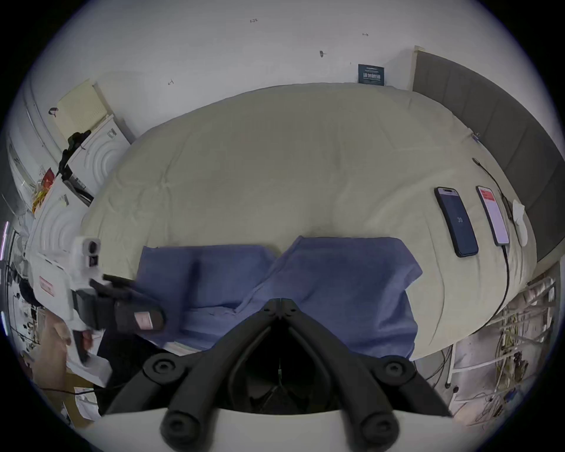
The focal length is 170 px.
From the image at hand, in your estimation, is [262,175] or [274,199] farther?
[262,175]

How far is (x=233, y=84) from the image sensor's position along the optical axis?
764 mm

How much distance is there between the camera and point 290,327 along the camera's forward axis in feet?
0.235

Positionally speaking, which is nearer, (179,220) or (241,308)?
(241,308)

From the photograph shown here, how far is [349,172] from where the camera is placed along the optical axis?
291 mm

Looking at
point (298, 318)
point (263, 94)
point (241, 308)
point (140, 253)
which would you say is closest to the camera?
point (298, 318)

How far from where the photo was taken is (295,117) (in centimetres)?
43.6

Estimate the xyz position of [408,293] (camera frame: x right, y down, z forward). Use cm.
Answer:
(17.2, 9.2, 17.5)

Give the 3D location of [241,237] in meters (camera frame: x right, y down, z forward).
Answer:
(-0.066, 0.018, 0.261)

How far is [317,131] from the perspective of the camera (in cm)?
37.7

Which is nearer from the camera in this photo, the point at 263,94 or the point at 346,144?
the point at 346,144

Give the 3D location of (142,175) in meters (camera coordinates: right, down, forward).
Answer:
(-0.512, -0.185, 0.451)

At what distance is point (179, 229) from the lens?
29.1cm

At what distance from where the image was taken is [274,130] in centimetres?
40.8

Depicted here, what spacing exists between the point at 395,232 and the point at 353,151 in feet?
0.645

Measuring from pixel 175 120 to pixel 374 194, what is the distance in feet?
3.932

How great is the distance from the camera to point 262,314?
0.082 meters

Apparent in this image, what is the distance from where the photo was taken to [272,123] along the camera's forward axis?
0.435 m

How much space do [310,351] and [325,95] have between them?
0.771 m

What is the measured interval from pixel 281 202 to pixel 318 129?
0.816ft

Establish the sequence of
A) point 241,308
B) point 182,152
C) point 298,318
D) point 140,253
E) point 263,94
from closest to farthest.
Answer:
1. point 298,318
2. point 241,308
3. point 140,253
4. point 182,152
5. point 263,94

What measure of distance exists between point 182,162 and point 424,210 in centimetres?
59.9

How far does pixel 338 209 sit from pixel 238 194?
18.4 cm
